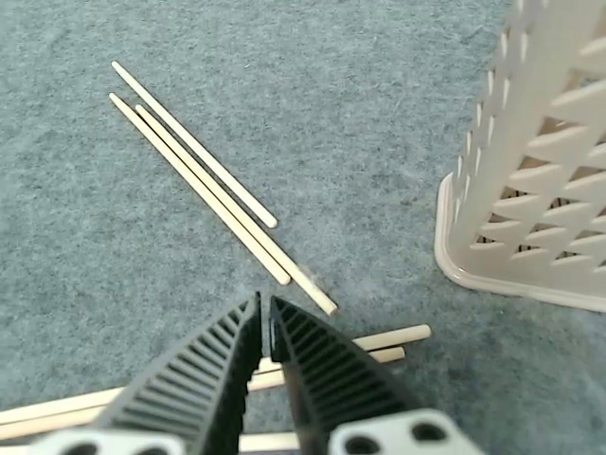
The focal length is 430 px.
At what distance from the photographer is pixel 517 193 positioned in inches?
5.69

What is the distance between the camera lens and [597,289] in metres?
0.17

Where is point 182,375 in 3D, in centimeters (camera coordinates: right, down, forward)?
(-2.6, 3.1, 9.2)

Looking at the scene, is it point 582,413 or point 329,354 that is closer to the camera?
point 329,354

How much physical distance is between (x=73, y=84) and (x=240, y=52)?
0.11 meters

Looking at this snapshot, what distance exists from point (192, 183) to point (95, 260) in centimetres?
6.1

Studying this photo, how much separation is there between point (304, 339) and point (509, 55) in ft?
0.33

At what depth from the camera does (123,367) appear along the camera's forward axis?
17.9 centimetres

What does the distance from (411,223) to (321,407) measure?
0.14m

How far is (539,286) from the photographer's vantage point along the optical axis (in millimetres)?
178

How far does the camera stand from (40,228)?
220mm

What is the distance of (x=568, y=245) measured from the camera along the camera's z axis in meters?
0.15

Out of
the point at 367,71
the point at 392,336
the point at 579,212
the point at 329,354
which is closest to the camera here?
the point at 329,354

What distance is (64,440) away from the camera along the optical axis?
0.07m

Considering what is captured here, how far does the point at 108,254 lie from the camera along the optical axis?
0.21 metres

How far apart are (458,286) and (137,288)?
0.478 ft

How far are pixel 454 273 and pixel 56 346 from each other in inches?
6.89

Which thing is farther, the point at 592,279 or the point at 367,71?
the point at 367,71

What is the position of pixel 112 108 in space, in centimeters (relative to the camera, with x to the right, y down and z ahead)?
(-11.9, -7.6, 26.9)

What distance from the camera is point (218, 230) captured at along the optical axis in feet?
0.70

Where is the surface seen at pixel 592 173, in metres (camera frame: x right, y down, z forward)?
(0.085, -0.016, 0.126)

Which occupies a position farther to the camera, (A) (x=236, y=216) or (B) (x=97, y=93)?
(B) (x=97, y=93)

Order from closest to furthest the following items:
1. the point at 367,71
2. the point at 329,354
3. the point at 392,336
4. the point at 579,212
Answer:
the point at 329,354, the point at 579,212, the point at 392,336, the point at 367,71
